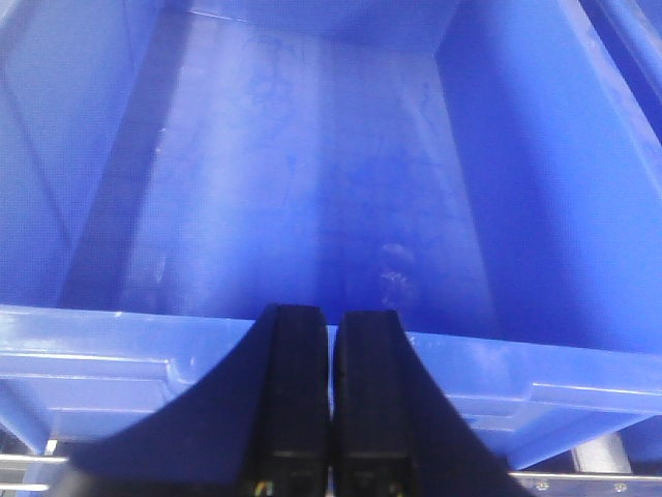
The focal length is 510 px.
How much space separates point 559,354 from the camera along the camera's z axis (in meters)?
0.19

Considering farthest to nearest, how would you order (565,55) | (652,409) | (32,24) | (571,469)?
1. (565,55)
2. (571,469)
3. (32,24)
4. (652,409)

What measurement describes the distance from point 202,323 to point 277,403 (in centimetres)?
9.3

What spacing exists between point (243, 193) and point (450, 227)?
0.18m

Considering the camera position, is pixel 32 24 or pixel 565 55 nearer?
pixel 32 24

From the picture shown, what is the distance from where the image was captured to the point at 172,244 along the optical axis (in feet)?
1.25

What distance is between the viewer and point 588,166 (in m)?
0.31

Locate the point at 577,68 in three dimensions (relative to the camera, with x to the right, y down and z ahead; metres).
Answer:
(0.168, -0.102, 0.335)

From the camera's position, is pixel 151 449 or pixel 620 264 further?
pixel 620 264

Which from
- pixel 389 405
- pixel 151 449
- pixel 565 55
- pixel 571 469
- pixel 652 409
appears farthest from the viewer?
pixel 565 55

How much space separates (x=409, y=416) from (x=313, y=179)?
375 mm

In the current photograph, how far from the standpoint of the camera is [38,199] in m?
0.29

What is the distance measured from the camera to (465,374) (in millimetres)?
178

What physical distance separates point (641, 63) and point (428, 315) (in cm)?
22.4

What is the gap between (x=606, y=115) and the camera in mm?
302

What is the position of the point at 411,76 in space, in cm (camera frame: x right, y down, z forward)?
(10.5, -16.7, 57.5)

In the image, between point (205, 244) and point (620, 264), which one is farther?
point (205, 244)

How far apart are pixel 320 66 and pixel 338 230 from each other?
0.22m

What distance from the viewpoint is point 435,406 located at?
0.08 m

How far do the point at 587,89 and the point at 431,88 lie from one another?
25.7cm

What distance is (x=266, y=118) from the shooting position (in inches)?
19.06

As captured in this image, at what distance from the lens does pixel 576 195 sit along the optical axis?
1.053ft

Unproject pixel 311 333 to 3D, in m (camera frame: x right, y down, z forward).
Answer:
(-0.001, 0.022, 0.103)
